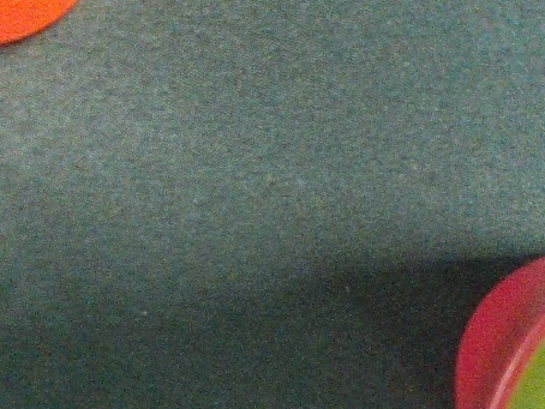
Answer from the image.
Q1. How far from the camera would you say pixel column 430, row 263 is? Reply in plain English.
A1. The depth is 16.5 cm.

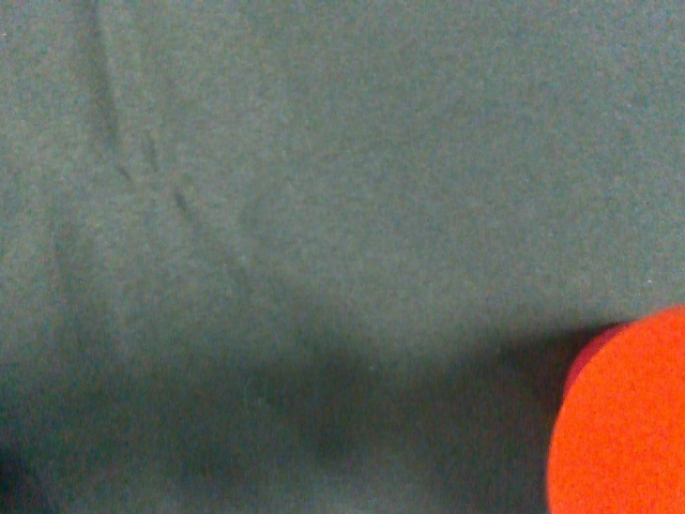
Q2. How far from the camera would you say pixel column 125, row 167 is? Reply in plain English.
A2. The depth is 23.6 cm.

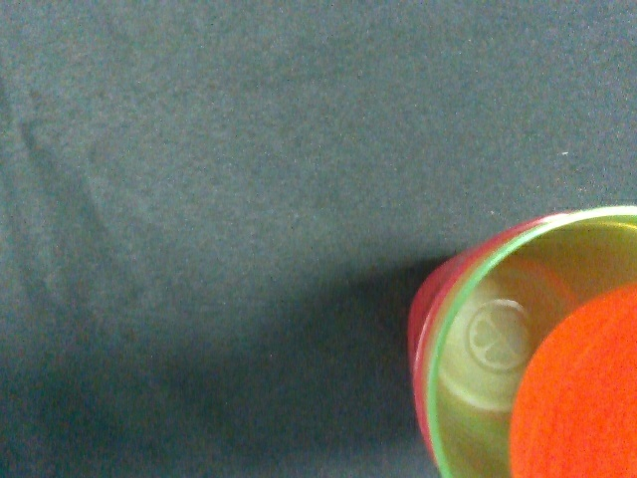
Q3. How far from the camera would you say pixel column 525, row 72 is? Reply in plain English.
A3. The depth is 21.9 cm.

